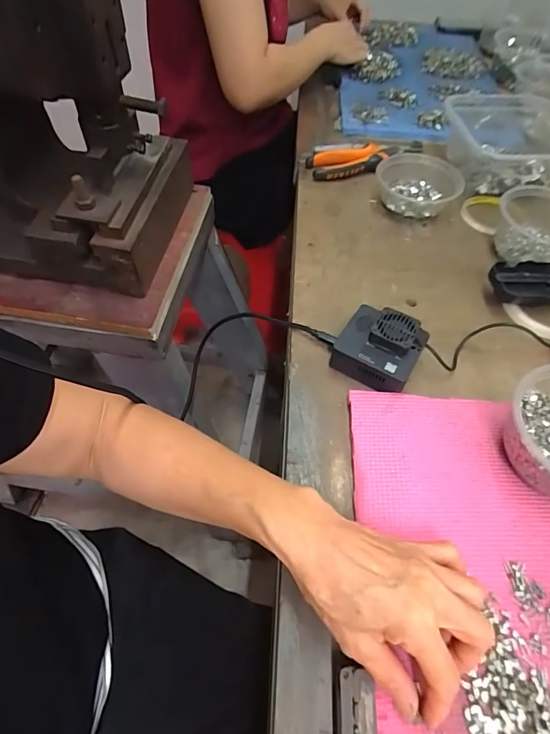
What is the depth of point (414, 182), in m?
0.561
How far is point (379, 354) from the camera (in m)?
0.398
